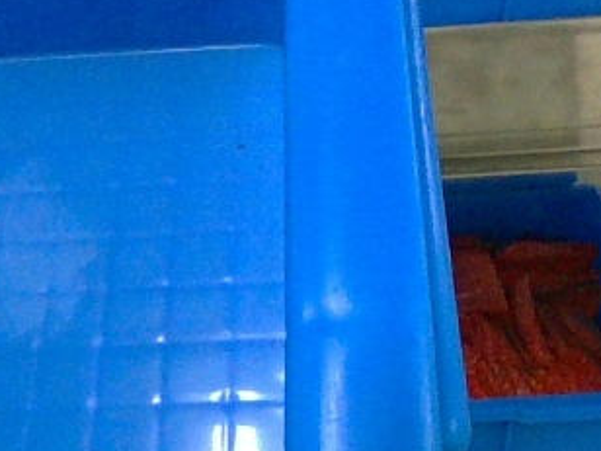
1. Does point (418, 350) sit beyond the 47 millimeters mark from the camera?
Yes.
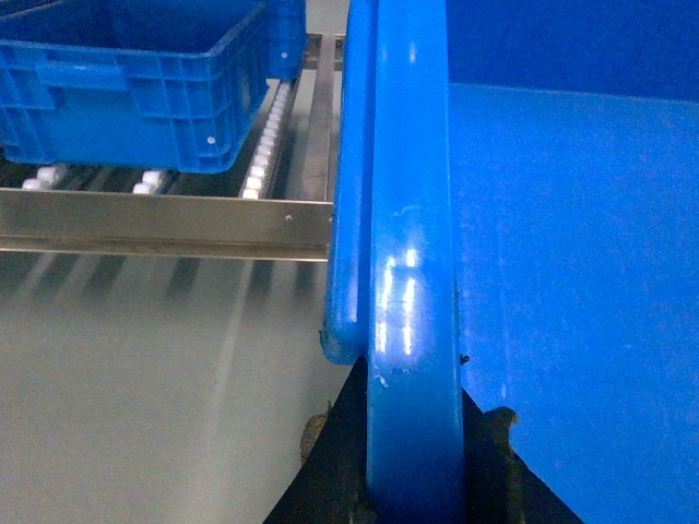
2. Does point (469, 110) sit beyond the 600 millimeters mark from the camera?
No.
